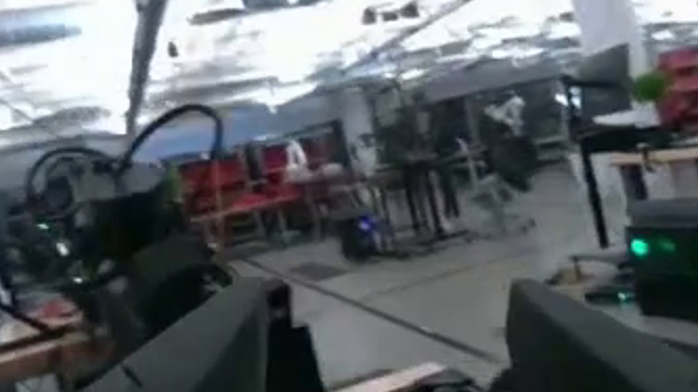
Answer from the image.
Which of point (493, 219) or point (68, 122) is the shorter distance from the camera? point (68, 122)
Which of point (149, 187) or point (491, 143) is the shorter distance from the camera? point (149, 187)
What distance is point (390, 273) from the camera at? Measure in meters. approx. 5.99 metres
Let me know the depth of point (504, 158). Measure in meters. approx. 5.91 metres
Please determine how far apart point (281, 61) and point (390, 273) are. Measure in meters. approx. 2.07 metres
